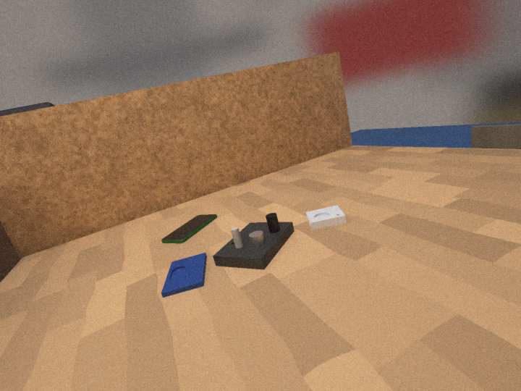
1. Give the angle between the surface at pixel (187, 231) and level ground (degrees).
1
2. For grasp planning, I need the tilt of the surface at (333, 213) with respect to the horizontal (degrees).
1
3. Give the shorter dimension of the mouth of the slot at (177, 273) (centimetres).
2.4
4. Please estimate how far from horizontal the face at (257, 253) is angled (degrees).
0
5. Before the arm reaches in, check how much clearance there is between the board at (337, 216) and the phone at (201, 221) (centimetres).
24.7
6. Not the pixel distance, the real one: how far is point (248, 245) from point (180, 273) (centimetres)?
12.4
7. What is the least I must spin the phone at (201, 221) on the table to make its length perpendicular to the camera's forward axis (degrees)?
63
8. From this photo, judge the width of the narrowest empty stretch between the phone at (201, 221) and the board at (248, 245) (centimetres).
14.3
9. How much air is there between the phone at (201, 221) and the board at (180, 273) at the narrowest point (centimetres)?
9.7
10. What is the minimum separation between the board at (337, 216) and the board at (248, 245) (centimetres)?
3.2
